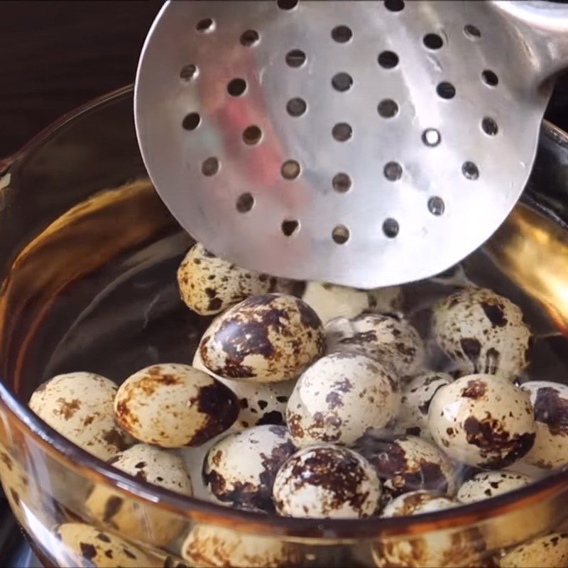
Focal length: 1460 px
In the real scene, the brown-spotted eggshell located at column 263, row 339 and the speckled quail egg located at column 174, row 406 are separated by 3.2 centimetres, point to point.
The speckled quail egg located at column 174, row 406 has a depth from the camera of 36.8 centimetres.
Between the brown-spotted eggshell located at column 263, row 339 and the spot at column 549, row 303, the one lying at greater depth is the spot at column 549, row 303.
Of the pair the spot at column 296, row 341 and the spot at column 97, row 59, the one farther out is the spot at column 97, row 59.
